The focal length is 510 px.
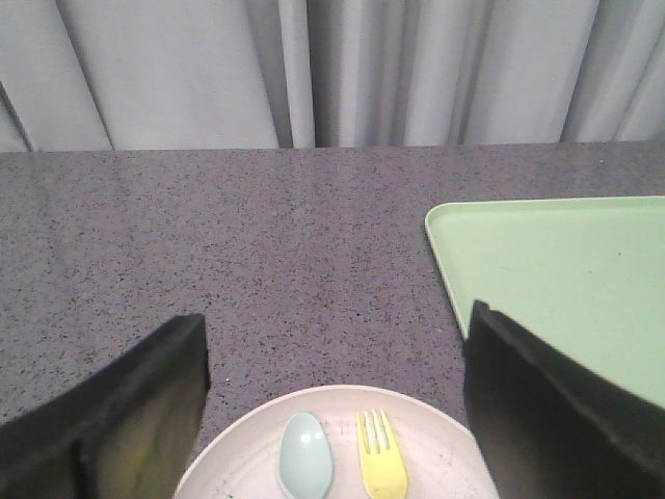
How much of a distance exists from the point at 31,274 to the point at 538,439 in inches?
18.12

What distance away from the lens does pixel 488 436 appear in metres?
0.100

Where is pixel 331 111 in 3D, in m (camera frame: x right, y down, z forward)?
(-0.002, -0.138, 0.615)

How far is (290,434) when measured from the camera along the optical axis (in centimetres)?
31.7

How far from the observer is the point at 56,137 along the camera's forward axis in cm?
59.2

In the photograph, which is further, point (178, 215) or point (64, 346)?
point (178, 215)

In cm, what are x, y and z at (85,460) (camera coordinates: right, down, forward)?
(-3.2, 3.0, 6.6)

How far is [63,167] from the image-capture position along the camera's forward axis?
1.885ft

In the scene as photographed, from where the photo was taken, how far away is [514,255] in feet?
1.506

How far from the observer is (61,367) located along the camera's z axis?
36.5cm

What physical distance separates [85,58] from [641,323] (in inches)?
22.85

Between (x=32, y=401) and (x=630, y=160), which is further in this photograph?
(x=630, y=160)

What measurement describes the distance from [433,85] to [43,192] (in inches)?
17.28

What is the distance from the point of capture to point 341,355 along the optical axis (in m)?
0.377

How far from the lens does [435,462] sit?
0.311 meters

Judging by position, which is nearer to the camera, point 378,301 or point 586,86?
point 378,301

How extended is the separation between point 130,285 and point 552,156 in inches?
18.96

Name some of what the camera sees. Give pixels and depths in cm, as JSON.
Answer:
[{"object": "shallow round cream plate", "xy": [333, 442], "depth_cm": 32.3}, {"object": "small yellow plastic fork", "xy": [381, 457], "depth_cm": 30.9}, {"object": "light blue plastic spoon", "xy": [307, 457], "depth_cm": 30.8}]
